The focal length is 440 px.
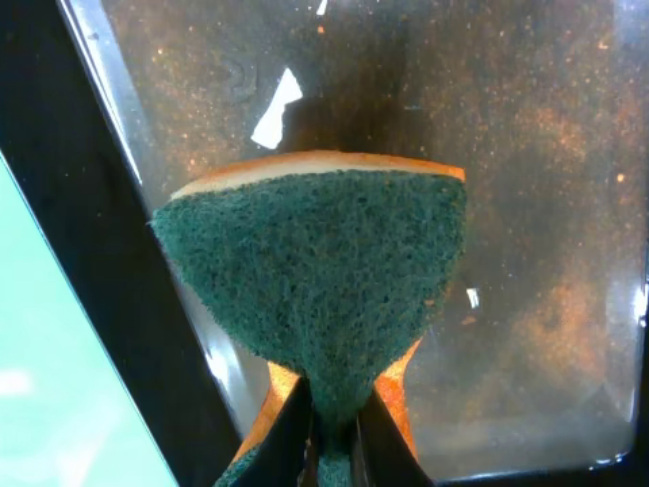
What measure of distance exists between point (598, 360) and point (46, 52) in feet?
0.717

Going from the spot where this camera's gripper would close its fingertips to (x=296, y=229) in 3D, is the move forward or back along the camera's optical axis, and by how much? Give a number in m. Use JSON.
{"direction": "back", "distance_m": 0.023}

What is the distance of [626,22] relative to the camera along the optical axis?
0.122m

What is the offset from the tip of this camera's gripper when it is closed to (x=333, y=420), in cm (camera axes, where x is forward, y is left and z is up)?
(-1.9, 0.0, 0.4)

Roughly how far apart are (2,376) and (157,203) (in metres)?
0.116

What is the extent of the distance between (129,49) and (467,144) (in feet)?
0.353

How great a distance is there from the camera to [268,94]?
0.444 ft

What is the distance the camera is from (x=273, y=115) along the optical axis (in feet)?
0.453

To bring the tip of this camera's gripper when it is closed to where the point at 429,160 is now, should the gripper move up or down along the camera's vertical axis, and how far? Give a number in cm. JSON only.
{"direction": "up", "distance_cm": 6.1}

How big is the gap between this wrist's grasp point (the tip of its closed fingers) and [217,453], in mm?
110

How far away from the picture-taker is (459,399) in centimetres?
18.3

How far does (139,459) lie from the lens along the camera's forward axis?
0.209m

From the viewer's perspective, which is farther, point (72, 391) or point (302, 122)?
point (72, 391)

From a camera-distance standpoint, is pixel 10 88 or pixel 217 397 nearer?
pixel 10 88

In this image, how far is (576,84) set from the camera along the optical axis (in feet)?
0.426

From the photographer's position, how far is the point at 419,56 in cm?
12.9

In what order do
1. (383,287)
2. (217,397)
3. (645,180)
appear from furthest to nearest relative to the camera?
(217,397) → (645,180) → (383,287)

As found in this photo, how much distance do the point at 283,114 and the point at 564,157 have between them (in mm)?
91

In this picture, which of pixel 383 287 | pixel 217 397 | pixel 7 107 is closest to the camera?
pixel 383 287

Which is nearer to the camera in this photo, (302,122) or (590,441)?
(302,122)

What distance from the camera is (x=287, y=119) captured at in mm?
138

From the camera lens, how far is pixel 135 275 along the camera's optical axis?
0.490 feet

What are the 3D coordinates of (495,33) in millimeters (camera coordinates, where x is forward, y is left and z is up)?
(125, -50, 61)

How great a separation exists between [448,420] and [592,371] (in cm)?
6.2

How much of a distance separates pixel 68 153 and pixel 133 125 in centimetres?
2.2

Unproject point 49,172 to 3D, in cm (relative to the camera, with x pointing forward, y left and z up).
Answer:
(12.2, 7.6, 2.0)

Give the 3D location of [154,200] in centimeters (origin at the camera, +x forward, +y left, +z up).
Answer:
(15.2, 5.8, 1.5)
